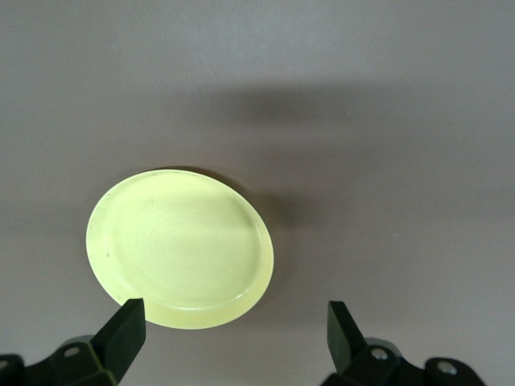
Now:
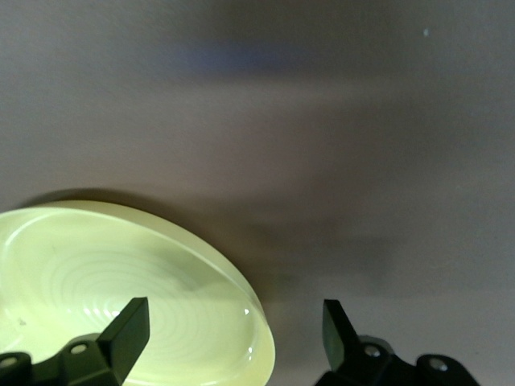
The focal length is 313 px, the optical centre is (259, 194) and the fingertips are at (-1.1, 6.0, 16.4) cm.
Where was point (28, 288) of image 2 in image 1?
[122, 228]
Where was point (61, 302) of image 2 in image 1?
[141, 239]
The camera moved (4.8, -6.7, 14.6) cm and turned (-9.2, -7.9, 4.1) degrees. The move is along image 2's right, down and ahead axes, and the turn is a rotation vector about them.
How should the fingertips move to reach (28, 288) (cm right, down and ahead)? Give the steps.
Same point in image 1: (122, 228)
Lens distortion: small
Corrected for the turn = (122, 228) rotated by (9.2, 7.9, -4.1) degrees = (172, 185)
Disparity in x = 172 - 28 = 144 px
Pixels from centre = 172 - 259 = -87 px
Depth = (focal length * move right - pixels from centre * move ahead) / disparity = (313 * 4.8 - (-87) * 14.6) / 144 = (1502.4 - (-1270.2)) / 144 = 2772.6 / 144 = 19.3 cm
Right of the camera ~ -14.5 cm
Down from the camera ~ 5.9 cm
From the fingertips = (right, down, depth) - fingertips = (-14.5, 5.9, 19.3) - (-1.1, 6.0, 16.4) = (-13.4, -0.1, 2.9) cm
Would the fingertips close on that exact spot? no
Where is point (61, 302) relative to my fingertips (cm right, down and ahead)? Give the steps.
Same point in image 1: (141, 239)
Lens distortion: small
Corrected for the turn = (141, 239) rotated by (9.2, 7.9, -4.1) degrees = (191, 194)
Disparity in x = 191 - 61 = 130 px
Pixels from centre = 191 - 259 = -68 px
Depth = (focal length * move right - pixels from centre * move ahead) / disparity = (313 * 4.8 - (-68) * 14.6) / 130 = (1502.4 - (-992.8)) / 130 = 2495.2 / 130 = 19.2 cm
Right of the camera ~ -12.3 cm
Down from the camera ~ 6.8 cm
From the fingertips = (right, down, depth) - fingertips = (-12.3, 6.8, 19.2) - (-1.1, 6.0, 16.4) = (-11.2, 0.8, 2.8) cm
Would the fingertips close on that exact spot? no
